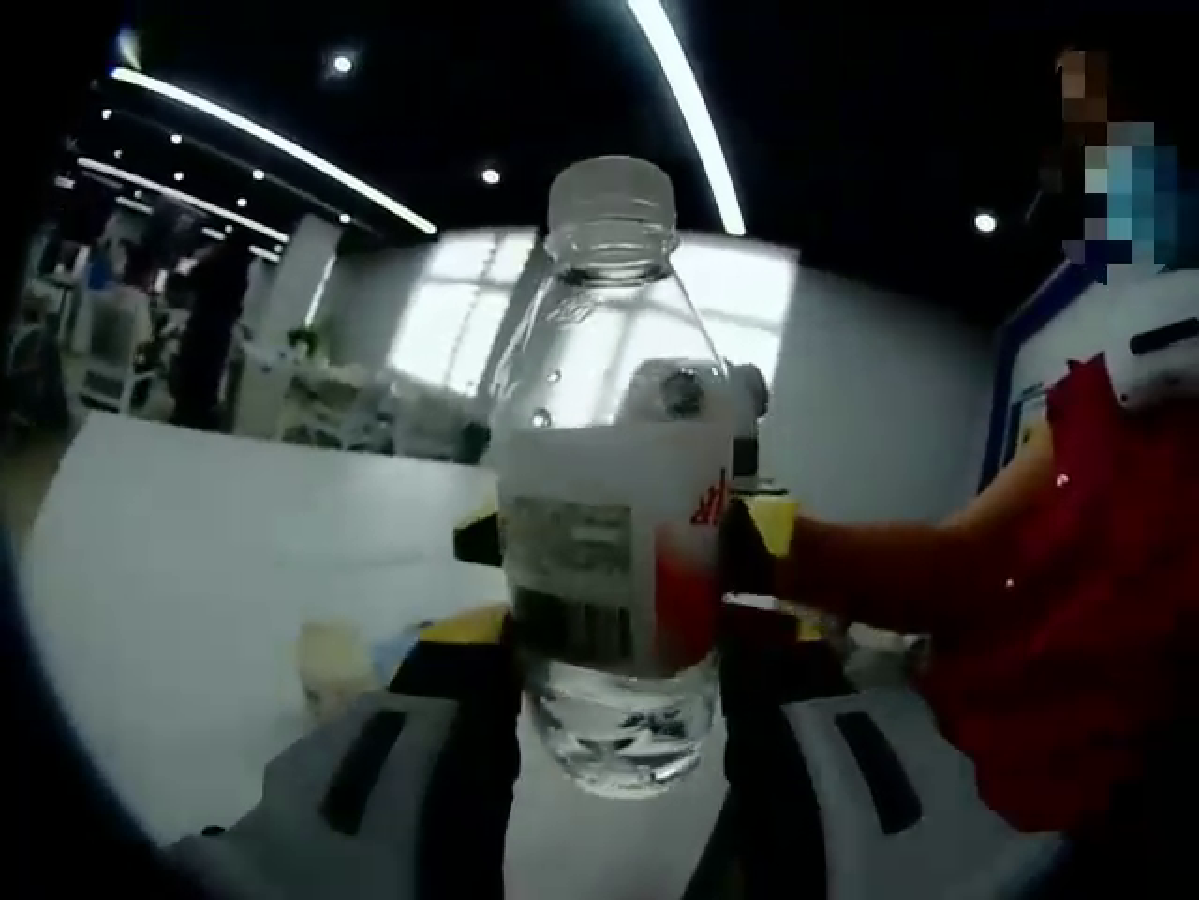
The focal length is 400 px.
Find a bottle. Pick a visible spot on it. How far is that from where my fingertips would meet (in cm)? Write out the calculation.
Where the fingertips would meet: at (607, 591), depth ≈ 12.4 cm
Bottle: at (613, 411), depth ≈ 7.5 cm
Forward = object depth - fingertip depth = 7.5 - 12.4 = -4.9 cm
Right of the fingertips ≈ 0.2 cm
Down from the fingertips ≈ -5.5 cm
Straight-line distance = sqrt(forward^2 + right^2 + down^2) = sqrt((-4.9)^2 + 0.2^2 + (-5.5)^2) = 7.4 cm
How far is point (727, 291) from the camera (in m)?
2.620
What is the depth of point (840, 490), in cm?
213.1
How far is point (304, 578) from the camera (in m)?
0.381
